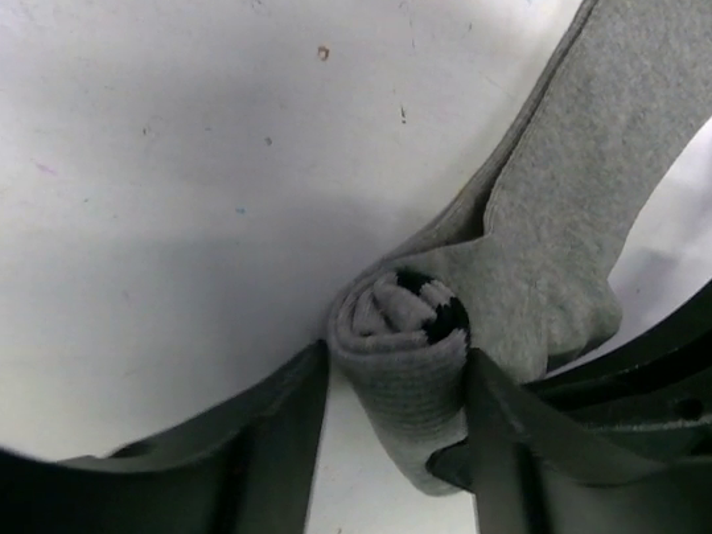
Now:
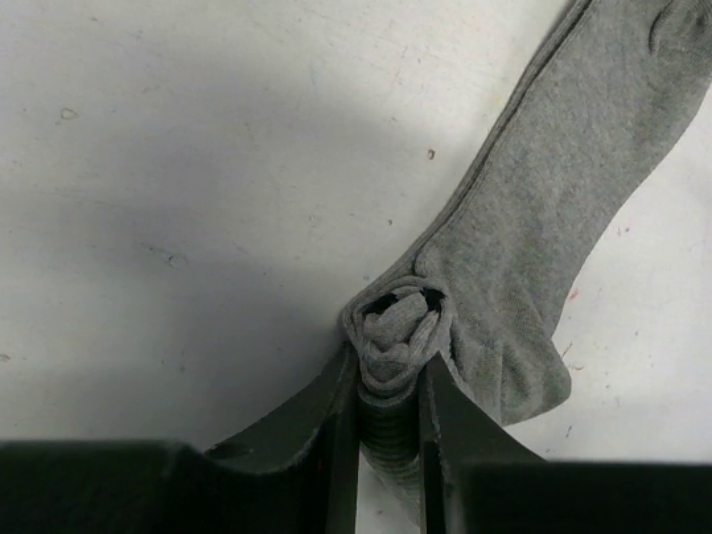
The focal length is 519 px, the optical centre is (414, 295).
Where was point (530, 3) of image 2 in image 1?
out of view
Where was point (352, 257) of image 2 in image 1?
[216, 183]
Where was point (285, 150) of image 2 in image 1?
[91, 36]
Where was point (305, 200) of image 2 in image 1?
[134, 107]
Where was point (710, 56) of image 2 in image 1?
out of view
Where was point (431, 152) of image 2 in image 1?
[323, 51]
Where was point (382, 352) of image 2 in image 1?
moved
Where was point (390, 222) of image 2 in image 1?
[269, 142]
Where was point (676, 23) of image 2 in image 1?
out of view
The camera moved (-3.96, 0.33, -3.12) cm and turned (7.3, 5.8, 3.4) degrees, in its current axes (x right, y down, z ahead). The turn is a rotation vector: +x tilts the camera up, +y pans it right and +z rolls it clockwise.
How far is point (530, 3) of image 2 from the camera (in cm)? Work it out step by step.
Match in image 1: out of view, so can't triangulate
Depth by eye ≈ 15.4 cm
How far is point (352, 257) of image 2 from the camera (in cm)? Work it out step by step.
Match in image 1: (216, 183)
Lens distortion: small
With the camera's turn undone = (216, 183) rotated by (-7.3, -5.8, -3.4) degrees = (153, 261)
Parallax in x = 153 - 352 = -199 px
Pixels from centre = 153 - 414 = -261 px
Depth = (focal length × move right - pixels from centre × move ahead) / parallax = (519 × (-3.96) - (-261) × (-3.12)) / (-199) = (-2055.24 - 814.32) / (-199) = -2869.56 / (-199) = 14.4 cm
